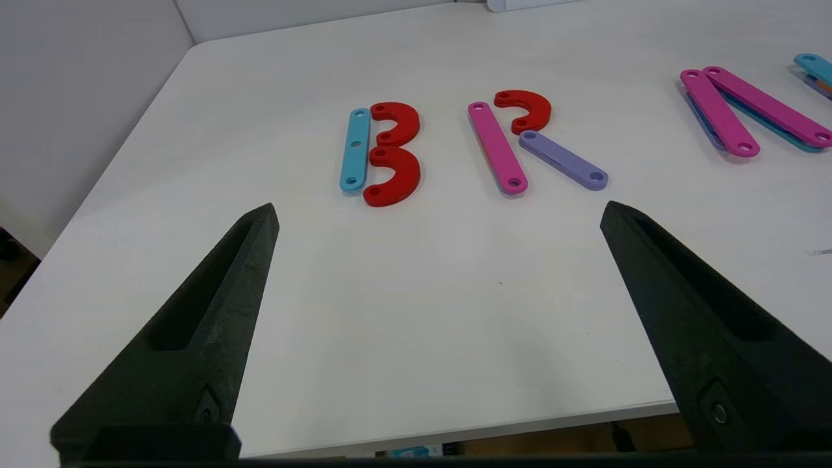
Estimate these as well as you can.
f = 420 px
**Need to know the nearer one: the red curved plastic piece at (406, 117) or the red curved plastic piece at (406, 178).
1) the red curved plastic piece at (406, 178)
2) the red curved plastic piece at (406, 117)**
1

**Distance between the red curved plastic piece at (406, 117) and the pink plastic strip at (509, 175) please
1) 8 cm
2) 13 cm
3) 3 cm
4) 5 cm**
2

